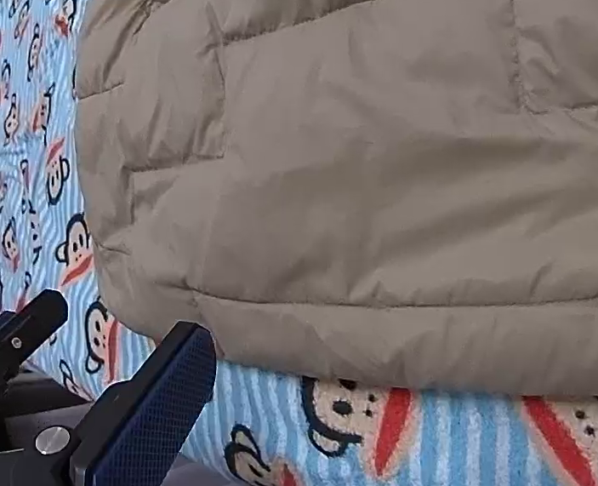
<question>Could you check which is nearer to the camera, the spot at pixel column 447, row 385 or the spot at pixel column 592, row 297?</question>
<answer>spot at pixel column 592, row 297</answer>
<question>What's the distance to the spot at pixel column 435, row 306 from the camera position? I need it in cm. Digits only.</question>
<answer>18.1</answer>
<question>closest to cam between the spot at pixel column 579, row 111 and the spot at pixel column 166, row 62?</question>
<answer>spot at pixel column 579, row 111</answer>
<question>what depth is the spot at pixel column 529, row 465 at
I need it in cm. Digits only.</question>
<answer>20.3</answer>
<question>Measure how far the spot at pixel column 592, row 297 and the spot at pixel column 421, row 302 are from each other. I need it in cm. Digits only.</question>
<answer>6.2</answer>
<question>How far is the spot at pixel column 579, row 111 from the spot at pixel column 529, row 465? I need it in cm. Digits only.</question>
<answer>15.5</answer>
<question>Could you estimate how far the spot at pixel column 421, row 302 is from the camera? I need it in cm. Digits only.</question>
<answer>18.4</answer>
